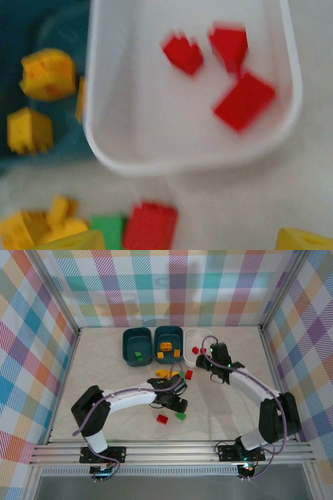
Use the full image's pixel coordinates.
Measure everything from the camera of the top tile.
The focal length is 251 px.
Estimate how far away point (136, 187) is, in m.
0.251
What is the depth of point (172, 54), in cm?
23.2
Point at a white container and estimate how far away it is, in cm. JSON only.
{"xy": [188, 161], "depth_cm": 16.7}
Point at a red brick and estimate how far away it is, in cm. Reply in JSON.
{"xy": [150, 229], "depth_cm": 20.2}
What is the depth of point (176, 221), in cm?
22.8
